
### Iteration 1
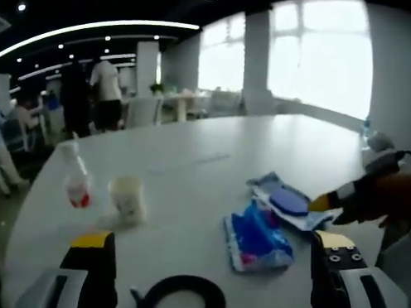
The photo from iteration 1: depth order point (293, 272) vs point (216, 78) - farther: point (216, 78)
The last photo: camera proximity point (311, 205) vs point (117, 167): point (311, 205)

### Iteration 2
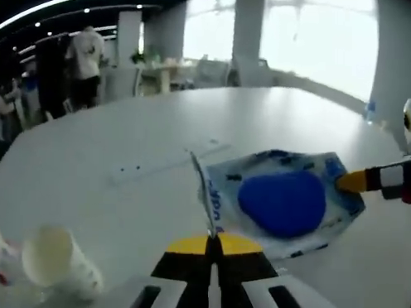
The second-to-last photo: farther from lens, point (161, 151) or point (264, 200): point (161, 151)
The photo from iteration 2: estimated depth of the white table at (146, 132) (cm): 47.0

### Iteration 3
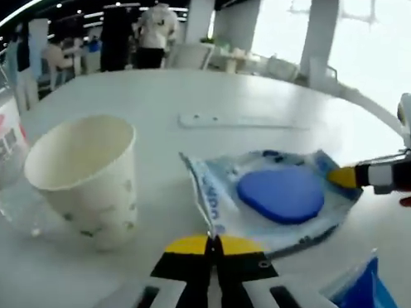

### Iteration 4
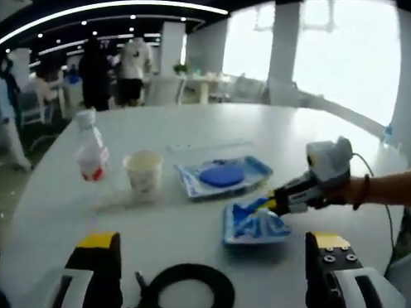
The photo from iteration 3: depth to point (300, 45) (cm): 236.8
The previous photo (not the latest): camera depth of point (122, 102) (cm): 34.2
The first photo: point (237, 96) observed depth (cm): 273.0
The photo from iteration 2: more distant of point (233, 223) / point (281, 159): point (281, 159)
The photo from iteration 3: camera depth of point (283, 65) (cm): 218.1
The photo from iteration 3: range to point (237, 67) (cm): 302.4
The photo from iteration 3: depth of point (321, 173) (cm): 19.3
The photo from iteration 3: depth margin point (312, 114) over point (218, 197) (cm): 31.2
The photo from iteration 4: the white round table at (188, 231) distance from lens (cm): 26.0
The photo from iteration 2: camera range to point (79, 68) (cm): 158.6
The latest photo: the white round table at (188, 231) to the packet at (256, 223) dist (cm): 10.7
